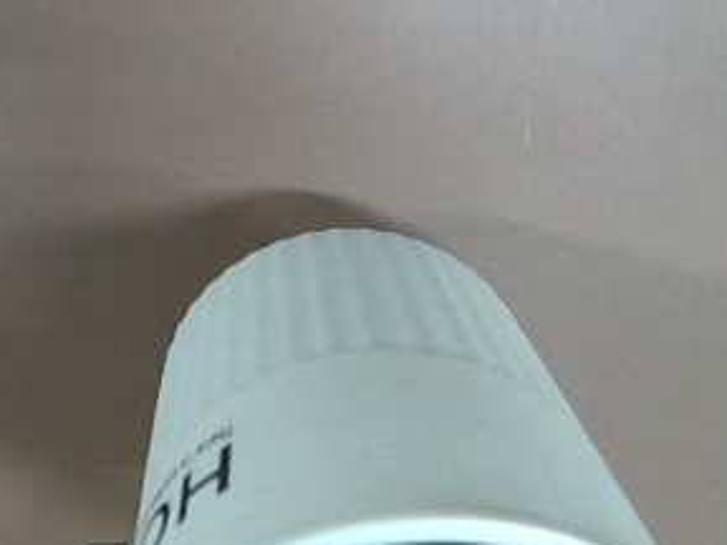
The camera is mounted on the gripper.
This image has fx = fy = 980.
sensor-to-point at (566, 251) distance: 23.9 cm.
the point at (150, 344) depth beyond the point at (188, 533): 11.4 cm.
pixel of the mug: (395, 465)
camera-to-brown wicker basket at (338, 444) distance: No brown wicker basket visible.
